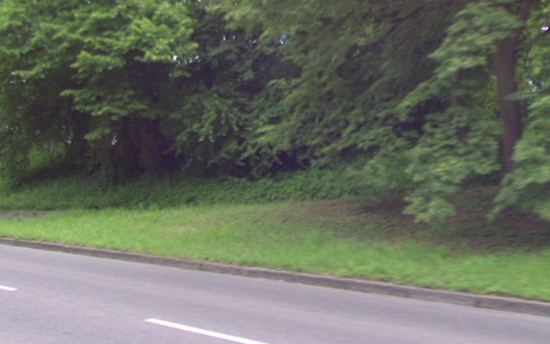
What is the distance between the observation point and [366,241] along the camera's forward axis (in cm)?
1249

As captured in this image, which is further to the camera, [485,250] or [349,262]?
[485,250]

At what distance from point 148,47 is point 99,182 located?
28.7ft

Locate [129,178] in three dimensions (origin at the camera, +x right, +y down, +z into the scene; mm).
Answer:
(-5425, 222, 27088)

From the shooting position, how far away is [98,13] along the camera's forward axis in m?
19.6

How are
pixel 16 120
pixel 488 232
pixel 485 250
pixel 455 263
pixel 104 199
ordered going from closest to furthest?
1. pixel 455 263
2. pixel 485 250
3. pixel 488 232
4. pixel 104 199
5. pixel 16 120

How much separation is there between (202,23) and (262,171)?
4.80 m

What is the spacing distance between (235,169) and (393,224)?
10845 mm

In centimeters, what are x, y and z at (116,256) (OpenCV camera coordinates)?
(-295, 155, 1353)

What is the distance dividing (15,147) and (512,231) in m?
21.7

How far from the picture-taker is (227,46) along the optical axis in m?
21.3

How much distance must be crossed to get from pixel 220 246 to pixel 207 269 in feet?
4.73

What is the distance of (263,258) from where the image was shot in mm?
11091

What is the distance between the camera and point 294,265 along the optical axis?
10547 millimetres

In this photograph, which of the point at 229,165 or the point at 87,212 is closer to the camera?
the point at 87,212

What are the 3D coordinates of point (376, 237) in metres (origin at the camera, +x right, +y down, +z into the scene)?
(1.86, 1.17, 12.84)

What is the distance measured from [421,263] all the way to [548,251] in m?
2.20

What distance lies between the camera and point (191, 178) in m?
25.1

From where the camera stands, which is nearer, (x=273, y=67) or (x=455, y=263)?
(x=455, y=263)

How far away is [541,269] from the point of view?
8.84 m

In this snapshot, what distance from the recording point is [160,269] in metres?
12.0

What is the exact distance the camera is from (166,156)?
28.8 meters

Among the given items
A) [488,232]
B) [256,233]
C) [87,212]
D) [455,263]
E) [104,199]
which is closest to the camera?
[455,263]
